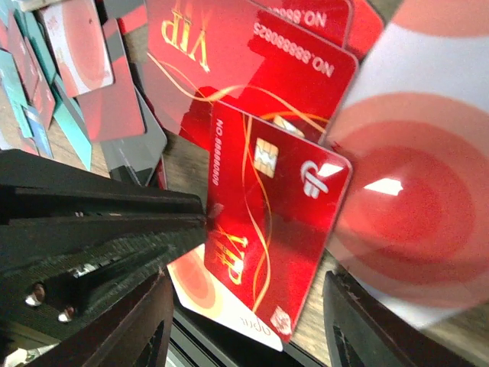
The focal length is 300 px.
The side-to-side move that centers the gripper on the red VIP card at pixel x=277, y=185 is 0.9 cm right.
The remaining forward travel before the fingers are even with the red VIP card at pixel x=277, y=185 is 1.5 cm.
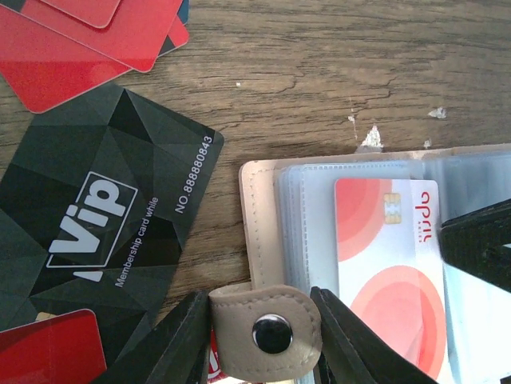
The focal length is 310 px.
The side-to-side move that centers the gripper on the black plastic VIP card at pixel x=107, y=176 is 4.7 cm left.
The remaining forward travel before the fingers are even with the red VIP card at pixel x=49, y=70 is 2.5 cm.
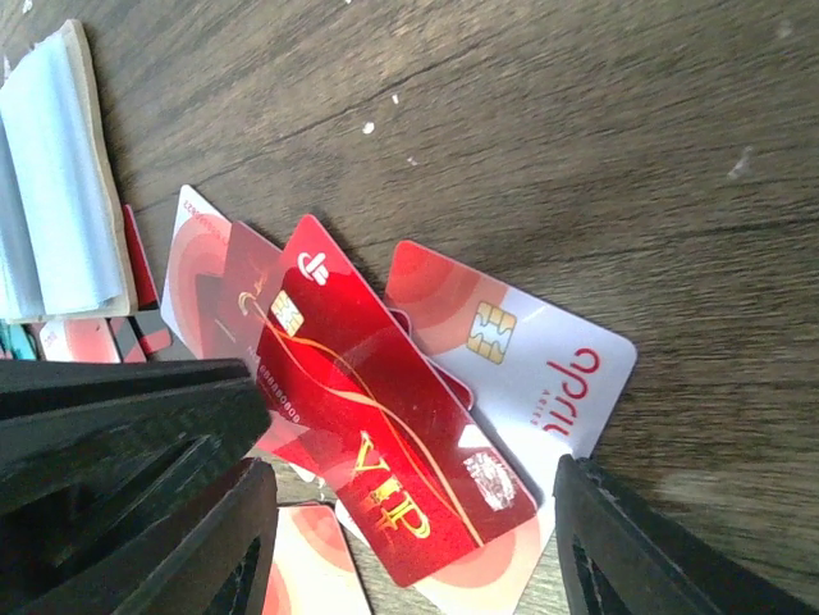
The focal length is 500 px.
The side-to-side move that centers the gripper on the red VIP card at pixel x=422, y=481 is 0.2 cm right.
The remaining forward travel before the fingers are even with the red VIP card at pixel x=422, y=481 is 1.8 cm.
